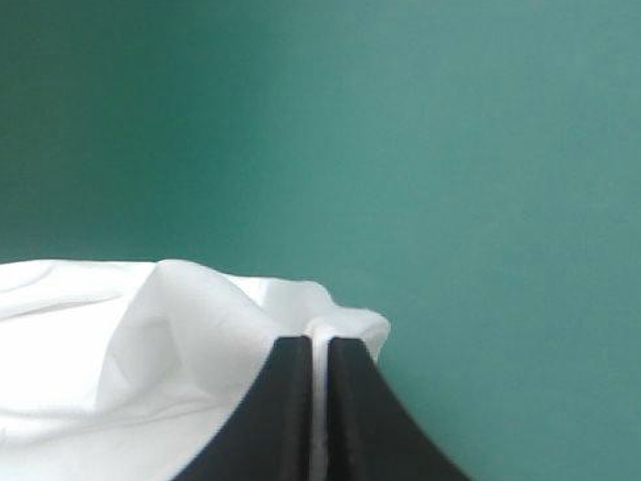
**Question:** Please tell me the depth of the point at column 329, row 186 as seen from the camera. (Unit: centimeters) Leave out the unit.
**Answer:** 39.7

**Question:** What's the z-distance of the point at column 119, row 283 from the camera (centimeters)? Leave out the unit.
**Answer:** 38.2

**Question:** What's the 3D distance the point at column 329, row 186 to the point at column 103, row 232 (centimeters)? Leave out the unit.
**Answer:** 14.4

